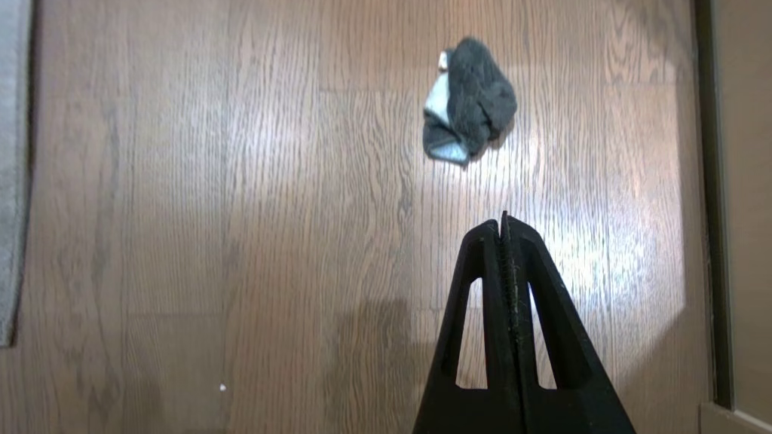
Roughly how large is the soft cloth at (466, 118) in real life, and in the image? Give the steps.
True size: about 14.3 cm
Endpoints: (452, 161), (489, 51)
Apparent size = sqrt((489 - 452)^2 + (161 - 51)^2) = 116 px
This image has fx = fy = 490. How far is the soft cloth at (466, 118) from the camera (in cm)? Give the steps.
Distance from the camera = focal length * true size / apparent size = 490 * 14.3 / 116 = 60.4 cm
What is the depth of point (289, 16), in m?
0.667
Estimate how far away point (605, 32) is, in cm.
65.6
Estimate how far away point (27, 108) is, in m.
0.659
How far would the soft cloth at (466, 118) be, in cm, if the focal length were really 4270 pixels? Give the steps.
Distance from the camera = focal length * true size / apparent size = 4270 * 14.3 / 116 = 526.4 cm
